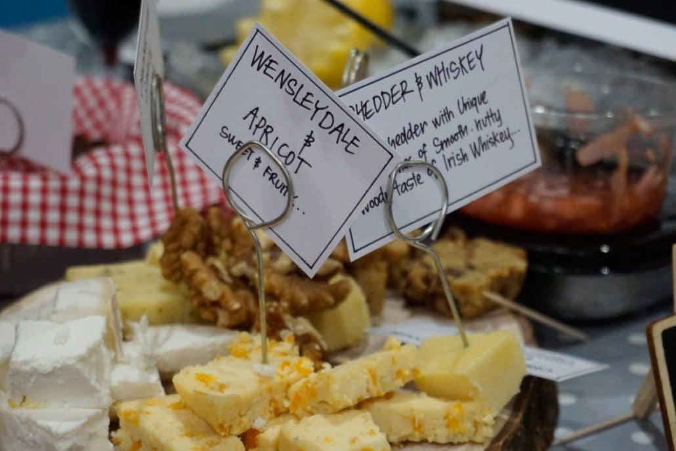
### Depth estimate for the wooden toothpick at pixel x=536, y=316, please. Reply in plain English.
Roughly 662 mm.

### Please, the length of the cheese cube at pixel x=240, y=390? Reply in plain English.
About 52 mm, I think.

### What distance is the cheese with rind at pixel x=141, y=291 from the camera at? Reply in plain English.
I'd say 632 mm.

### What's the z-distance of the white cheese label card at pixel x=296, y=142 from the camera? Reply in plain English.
Maybe 532 mm.

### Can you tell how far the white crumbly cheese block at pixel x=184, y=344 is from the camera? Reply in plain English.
Maybe 596 mm.

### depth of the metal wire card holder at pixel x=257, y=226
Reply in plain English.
The depth is 540 mm.

